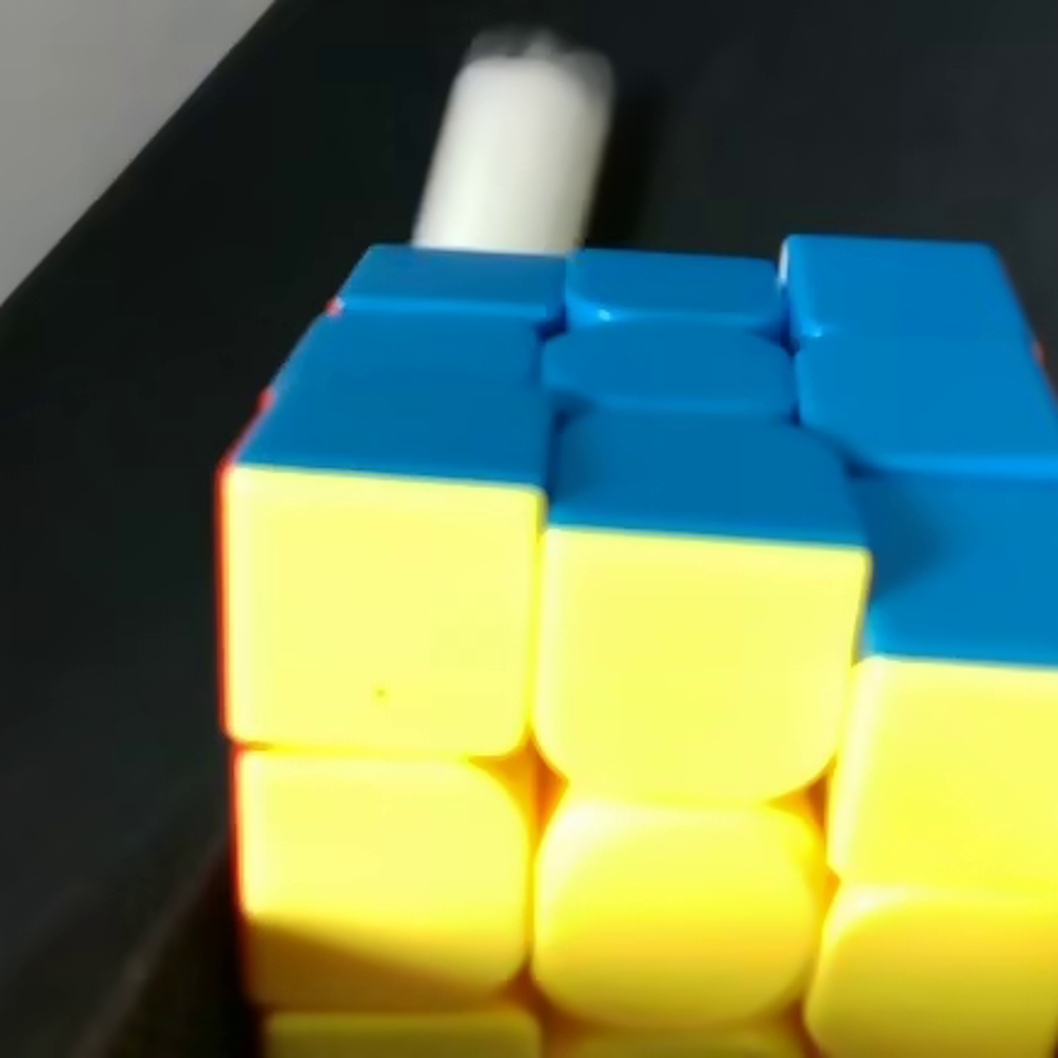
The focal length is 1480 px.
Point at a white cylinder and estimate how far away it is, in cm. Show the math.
Position in the image: (522, 137)
Endpoints: (441, 131), (598, 166)
Apparent size = √((598 - 441)² + (166 - 131)²) = 161 px
Real size ≈ 5.0 cm
Depth = focal length × real size / apparent size = 1480 × 5.0 / 161 = 46.0 cm
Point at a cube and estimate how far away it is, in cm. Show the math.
Position in the image: (381, 864)
Endpoints: (240, 879), (528, 885)
Apparent size = √((528 - 240)² + (885 - 879)²) = 288 px
Real size ≈ 1.7 cm
Depth = focal length × real size / apparent size = 1480 × 1.7 / 288 = 8.7 cm
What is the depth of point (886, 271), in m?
0.115
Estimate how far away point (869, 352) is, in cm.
10.2
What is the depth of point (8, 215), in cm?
53.6
